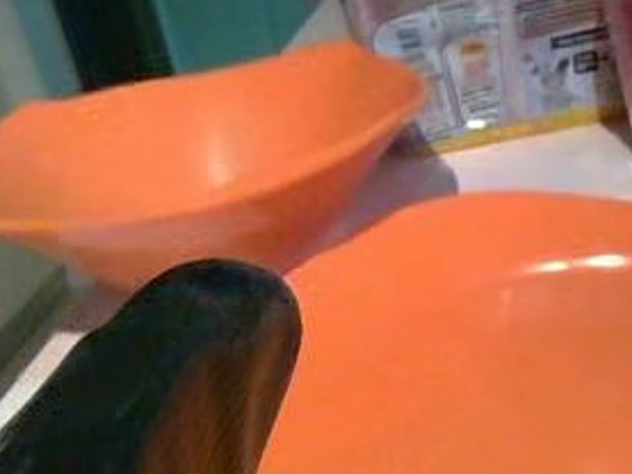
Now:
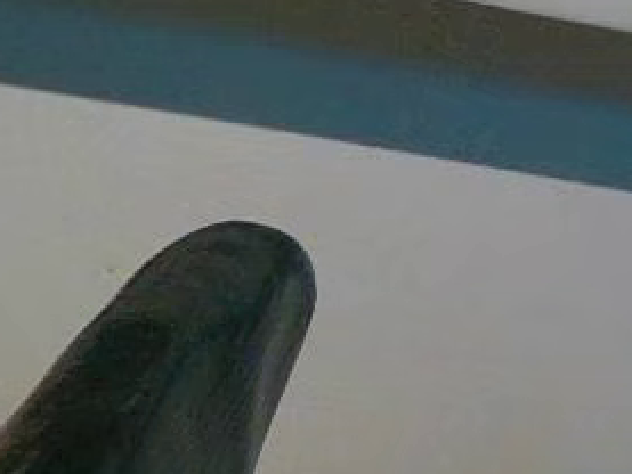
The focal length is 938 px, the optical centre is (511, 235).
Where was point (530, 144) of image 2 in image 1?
out of view
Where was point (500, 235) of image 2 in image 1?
out of view
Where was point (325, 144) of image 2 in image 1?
out of view
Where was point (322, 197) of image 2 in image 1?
out of view
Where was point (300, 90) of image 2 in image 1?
out of view
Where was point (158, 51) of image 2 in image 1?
out of view
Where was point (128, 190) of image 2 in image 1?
out of view
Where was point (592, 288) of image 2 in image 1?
out of view
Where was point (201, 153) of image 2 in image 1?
out of view
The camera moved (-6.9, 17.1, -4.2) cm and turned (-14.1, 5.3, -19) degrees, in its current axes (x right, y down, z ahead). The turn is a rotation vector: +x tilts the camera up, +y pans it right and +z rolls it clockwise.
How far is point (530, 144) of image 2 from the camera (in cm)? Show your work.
Same point in image 1: out of view, so can't triangulate
Estimated depth ≈ 18.3 cm
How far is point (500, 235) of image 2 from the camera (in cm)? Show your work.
Same point in image 1: out of view, so can't triangulate
Estimated depth ≈ 20.0 cm
